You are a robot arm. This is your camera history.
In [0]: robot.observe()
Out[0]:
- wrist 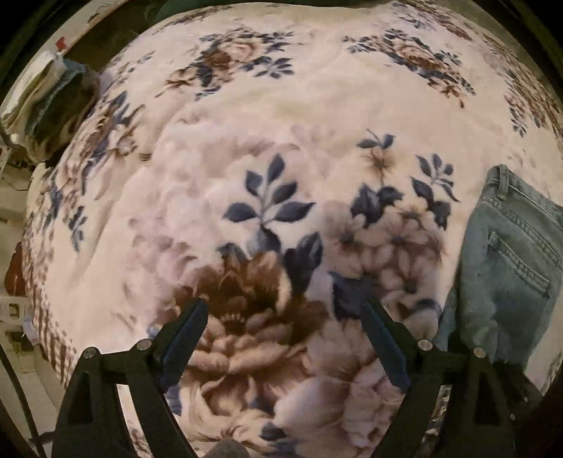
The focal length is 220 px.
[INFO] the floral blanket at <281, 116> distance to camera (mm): 202
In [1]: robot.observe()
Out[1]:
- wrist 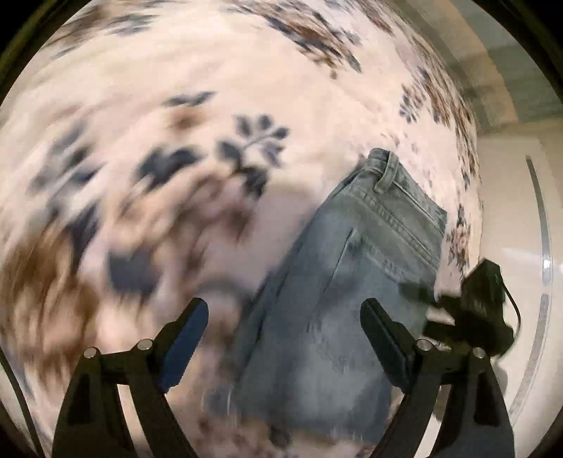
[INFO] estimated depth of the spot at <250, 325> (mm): 189
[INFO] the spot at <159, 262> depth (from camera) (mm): 157
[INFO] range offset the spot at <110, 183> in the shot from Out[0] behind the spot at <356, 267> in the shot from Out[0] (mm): 46
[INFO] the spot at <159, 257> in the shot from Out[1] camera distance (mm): 157
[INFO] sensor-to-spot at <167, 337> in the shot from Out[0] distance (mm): 71
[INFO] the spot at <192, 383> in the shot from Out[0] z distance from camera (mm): 154
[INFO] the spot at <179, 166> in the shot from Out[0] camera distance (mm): 206
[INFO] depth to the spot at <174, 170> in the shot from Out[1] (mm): 167
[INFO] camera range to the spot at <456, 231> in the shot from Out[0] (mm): 159
